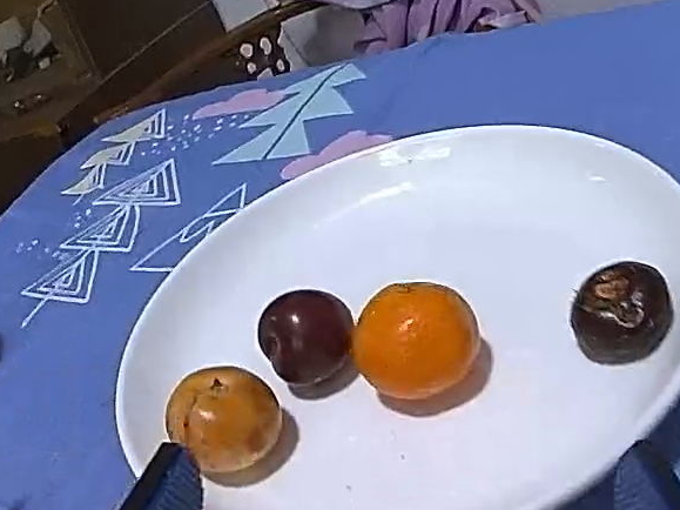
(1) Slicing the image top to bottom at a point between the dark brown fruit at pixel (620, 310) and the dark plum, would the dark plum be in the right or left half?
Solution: left
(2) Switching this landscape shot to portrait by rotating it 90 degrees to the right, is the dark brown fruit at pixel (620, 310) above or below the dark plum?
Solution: below
